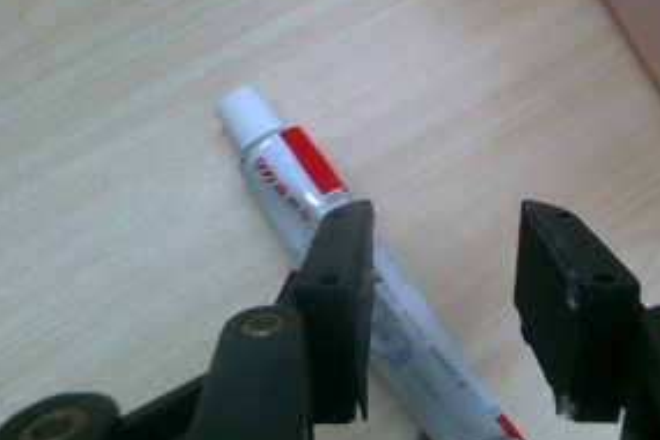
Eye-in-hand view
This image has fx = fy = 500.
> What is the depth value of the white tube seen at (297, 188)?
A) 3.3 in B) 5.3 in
B) 5.3 in
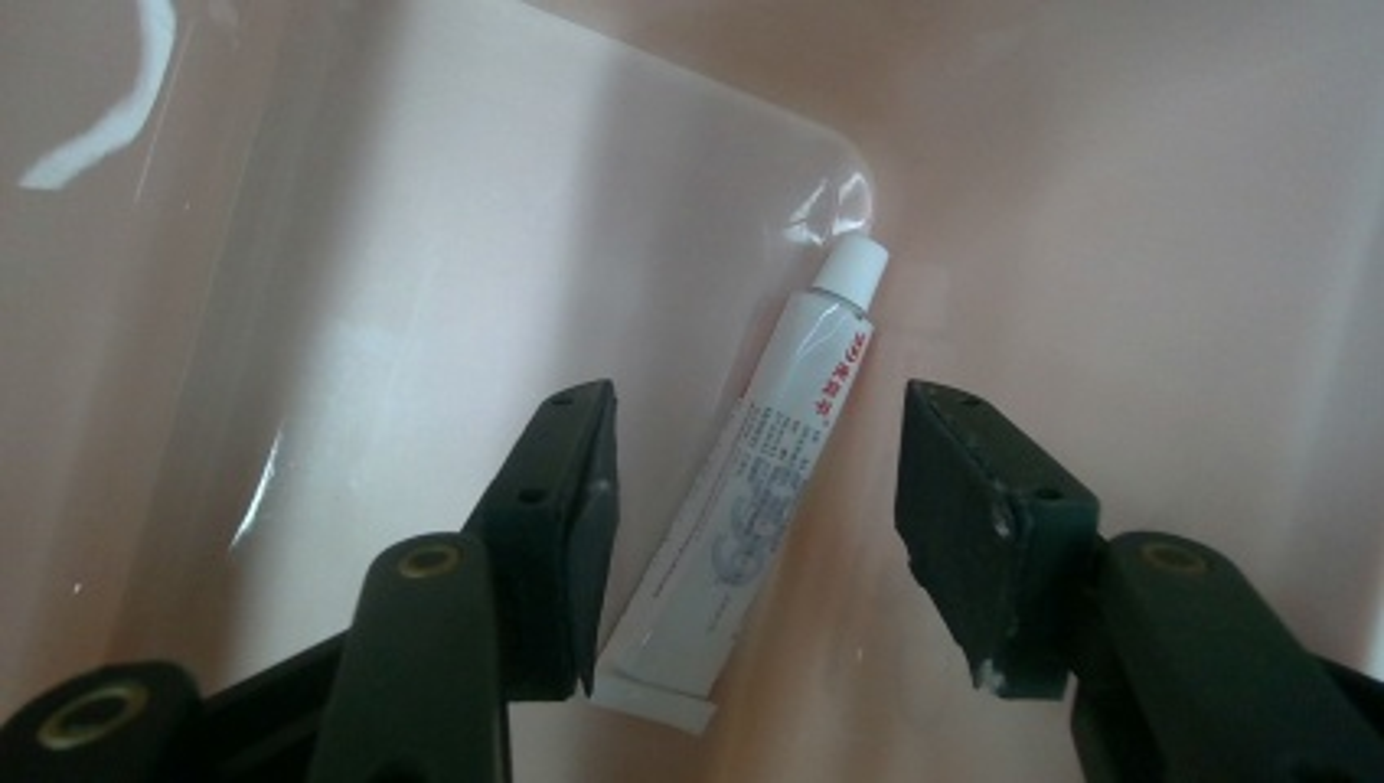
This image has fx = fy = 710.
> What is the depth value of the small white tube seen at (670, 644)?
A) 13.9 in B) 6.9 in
B) 6.9 in
